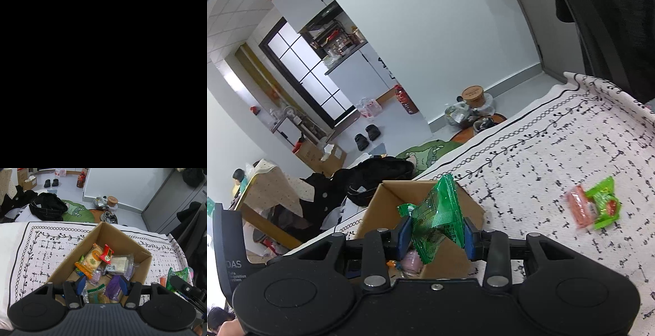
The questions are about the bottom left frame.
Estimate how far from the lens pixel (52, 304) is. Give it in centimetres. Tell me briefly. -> 5.4 cm.
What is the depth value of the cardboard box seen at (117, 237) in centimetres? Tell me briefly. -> 24.3 cm from the camera.
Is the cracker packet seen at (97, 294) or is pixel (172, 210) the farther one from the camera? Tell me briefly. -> Pixel (172, 210) is the farther one.
